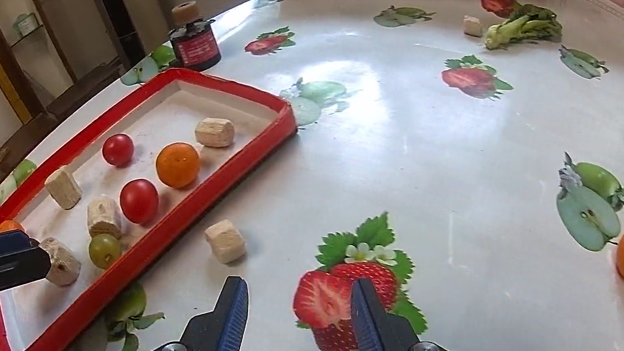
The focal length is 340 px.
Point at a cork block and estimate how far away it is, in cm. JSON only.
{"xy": [226, 240], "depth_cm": 20.0}
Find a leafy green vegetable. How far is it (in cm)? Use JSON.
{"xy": [524, 25], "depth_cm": 32.9}
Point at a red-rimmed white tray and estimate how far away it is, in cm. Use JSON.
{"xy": [232, 171], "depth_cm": 23.8}
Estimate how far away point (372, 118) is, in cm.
28.0
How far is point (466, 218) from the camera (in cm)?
20.0
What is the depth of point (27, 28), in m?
1.299
